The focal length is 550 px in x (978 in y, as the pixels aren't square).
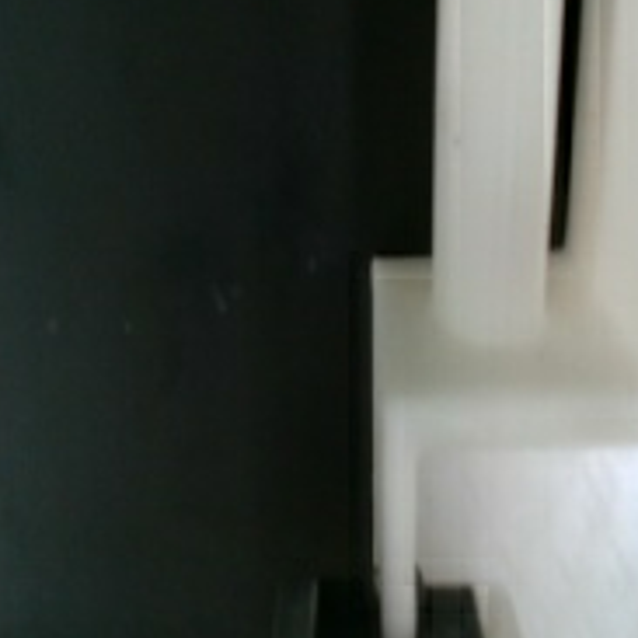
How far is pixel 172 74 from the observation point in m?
0.084

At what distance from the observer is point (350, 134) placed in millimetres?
85

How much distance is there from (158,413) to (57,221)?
0.023 m

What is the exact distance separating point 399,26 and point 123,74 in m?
0.041

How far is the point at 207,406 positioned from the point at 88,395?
20 mm

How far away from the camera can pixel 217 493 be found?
9.8 centimetres

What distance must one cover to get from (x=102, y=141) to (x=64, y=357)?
2.2cm

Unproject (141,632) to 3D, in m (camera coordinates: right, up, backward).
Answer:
(-0.033, -0.033, -0.105)

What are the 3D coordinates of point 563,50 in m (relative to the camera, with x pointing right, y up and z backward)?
(0.033, 0.021, -0.074)

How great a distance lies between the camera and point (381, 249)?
88mm

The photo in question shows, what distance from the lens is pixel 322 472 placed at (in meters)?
0.097

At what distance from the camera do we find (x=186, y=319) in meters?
0.092

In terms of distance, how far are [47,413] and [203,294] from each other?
30 millimetres

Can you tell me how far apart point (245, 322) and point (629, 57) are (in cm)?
6.1

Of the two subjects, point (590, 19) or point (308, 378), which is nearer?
point (590, 19)

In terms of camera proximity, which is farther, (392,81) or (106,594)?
(106,594)

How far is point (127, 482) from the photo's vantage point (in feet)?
0.323

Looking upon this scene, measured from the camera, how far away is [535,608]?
88mm

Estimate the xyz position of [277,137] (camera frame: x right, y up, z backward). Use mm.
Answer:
(-6, 16, -85)

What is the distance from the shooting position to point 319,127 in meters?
0.085
